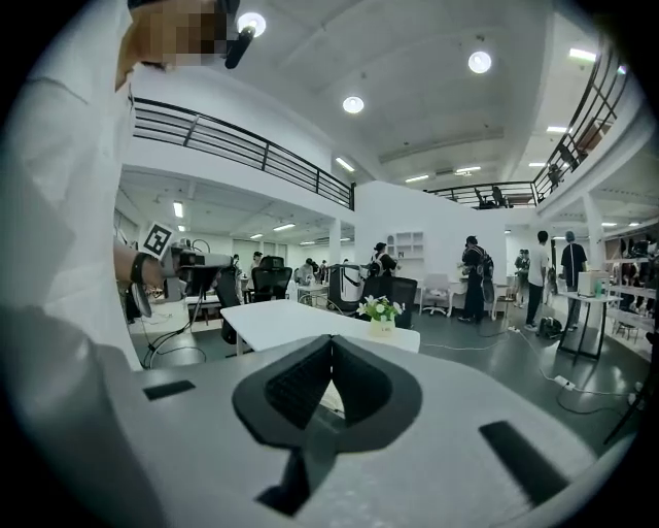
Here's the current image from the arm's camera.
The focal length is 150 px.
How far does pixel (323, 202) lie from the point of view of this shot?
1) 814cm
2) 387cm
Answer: 2
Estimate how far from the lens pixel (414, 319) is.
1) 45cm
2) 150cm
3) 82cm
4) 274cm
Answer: 4
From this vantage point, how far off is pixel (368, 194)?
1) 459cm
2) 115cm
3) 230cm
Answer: 1
